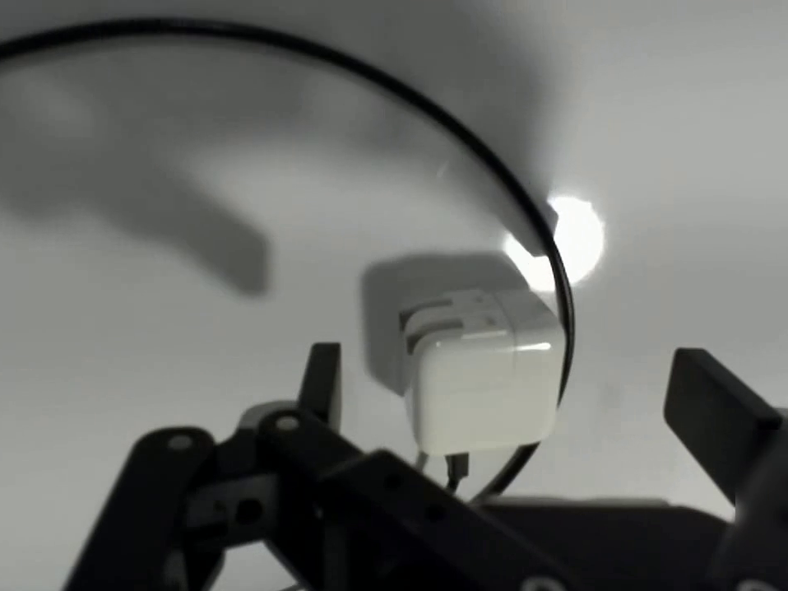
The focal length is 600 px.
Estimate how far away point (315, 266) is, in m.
0.187
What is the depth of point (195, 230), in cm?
17.5
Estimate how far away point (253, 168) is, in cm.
17.0
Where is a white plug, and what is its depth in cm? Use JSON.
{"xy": [483, 348], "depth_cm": 17.5}
